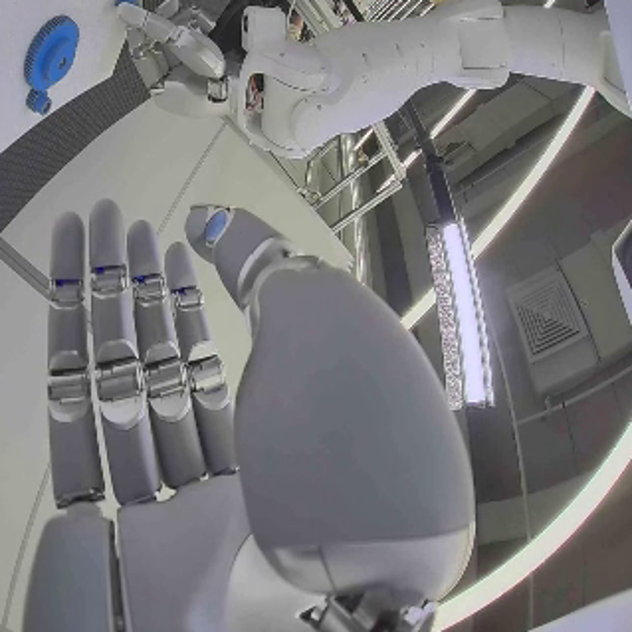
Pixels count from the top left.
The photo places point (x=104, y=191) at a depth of 80.6 centimeters.
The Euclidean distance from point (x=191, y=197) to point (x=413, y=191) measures 210.6 centimeters.
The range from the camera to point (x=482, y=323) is 54.3 centimeters.
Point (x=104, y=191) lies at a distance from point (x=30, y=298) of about 48.6 centimeters.
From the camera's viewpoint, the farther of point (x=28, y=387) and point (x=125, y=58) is point (x=28, y=387).
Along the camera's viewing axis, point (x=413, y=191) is 241.8 centimeters out.
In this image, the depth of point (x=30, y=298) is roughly 66.2 centimeters.
